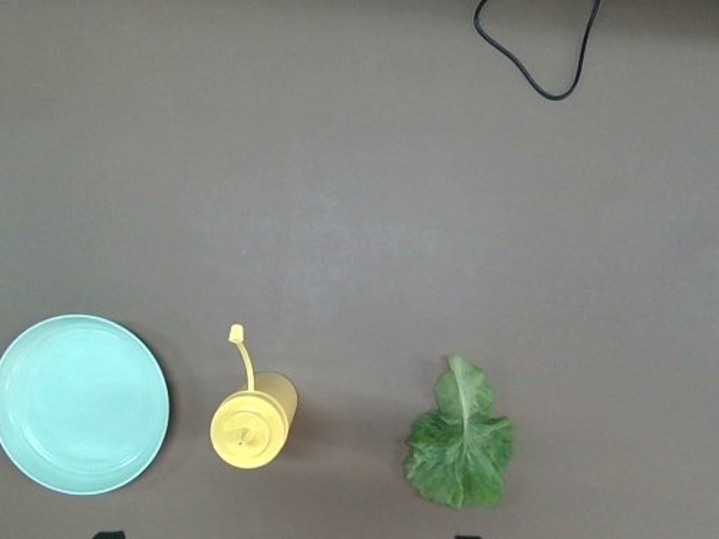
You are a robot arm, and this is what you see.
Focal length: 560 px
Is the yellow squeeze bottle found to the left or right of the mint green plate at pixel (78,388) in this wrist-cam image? Right.
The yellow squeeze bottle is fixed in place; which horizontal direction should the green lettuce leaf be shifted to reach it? Left.
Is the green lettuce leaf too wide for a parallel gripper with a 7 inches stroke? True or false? False.
